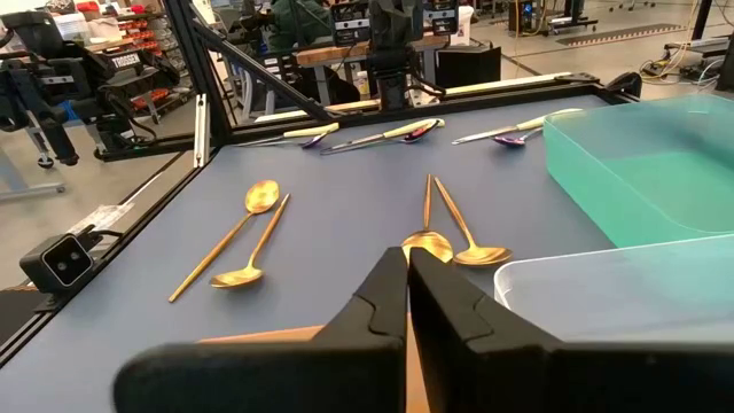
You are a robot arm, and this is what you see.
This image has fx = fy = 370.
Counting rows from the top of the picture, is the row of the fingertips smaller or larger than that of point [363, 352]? smaller
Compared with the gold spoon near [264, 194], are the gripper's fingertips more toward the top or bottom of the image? bottom
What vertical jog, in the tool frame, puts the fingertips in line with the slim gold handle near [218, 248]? down by 141 millimeters
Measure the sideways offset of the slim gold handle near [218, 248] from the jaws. left by 181 millimeters
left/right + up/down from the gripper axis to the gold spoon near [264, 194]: left by 147 millimeters and down by 106 millimeters
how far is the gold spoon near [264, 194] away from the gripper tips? roughly 416 millimeters
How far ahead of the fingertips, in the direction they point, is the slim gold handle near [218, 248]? roughly 286 millimeters
